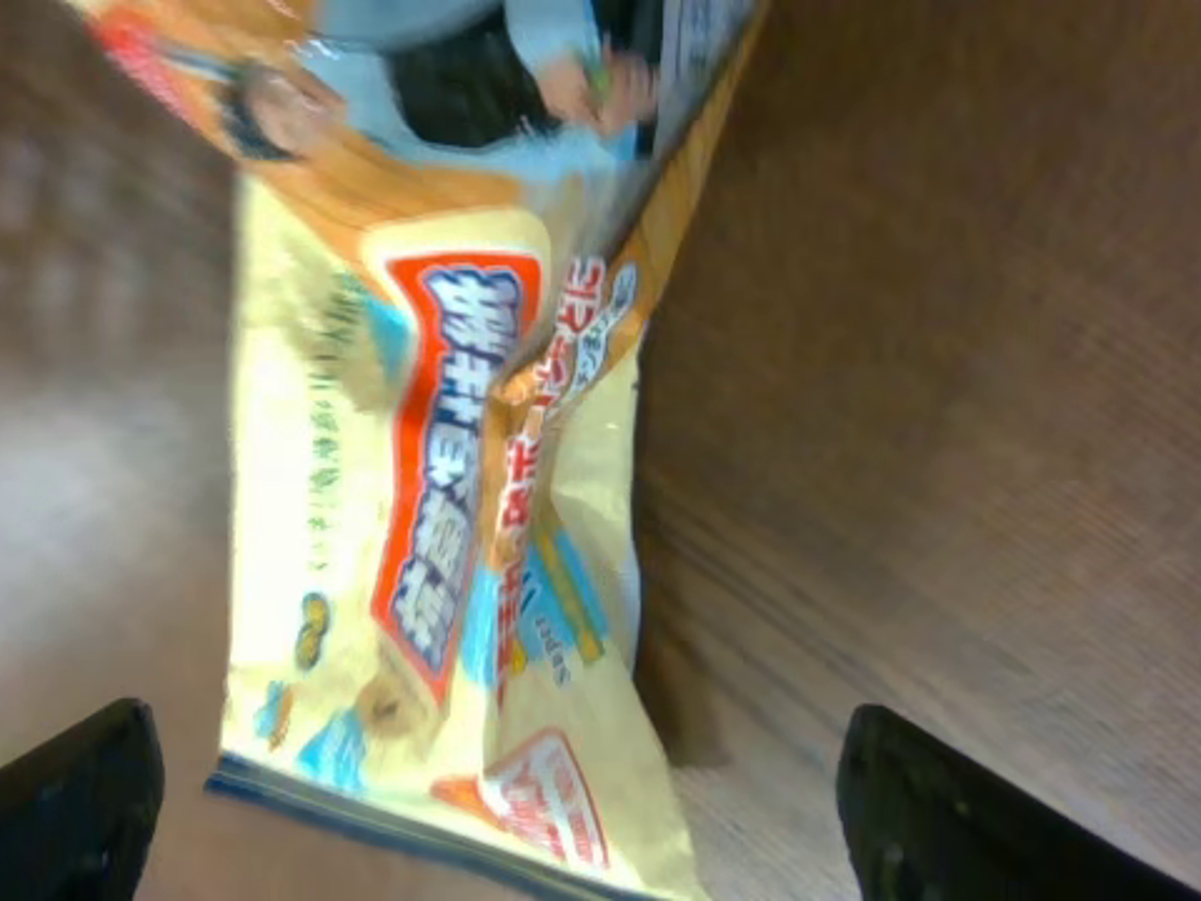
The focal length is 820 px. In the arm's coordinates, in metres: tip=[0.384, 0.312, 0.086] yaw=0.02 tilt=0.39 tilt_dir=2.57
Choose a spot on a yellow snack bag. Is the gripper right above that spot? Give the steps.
Yellow snack bag: pixel (466, 138)
Spot straight below the gripper: (620, 539)
Gap right in the picture ≈ -0.021 m
Gap up in the picture ≈ 0.073 m
Picture right, in the arm's axes = (cos(yaw), sin(yaw)) = (cos(0.02), sin(0.02)) = (1.000, 0.020)
Picture up, in the arm's axes = (-sin(yaw), cos(yaw)) = (-0.020, 1.000)
Move = gap right * picture right + gap up * picture up = -0.021 * (1.000, 0.020) + 0.073 * (-0.020, 1.000) = (-0.022, 0.073) m
New position = tip + move = (0.384, 0.312) + (-0.022, 0.073) = (0.362, 0.385) m
Length of the move = sqrt((-0.022)^2 + 0.073^2) = 0.076 m
Lined up (within 0.02 m)? 0.076 >= 0.02, so no
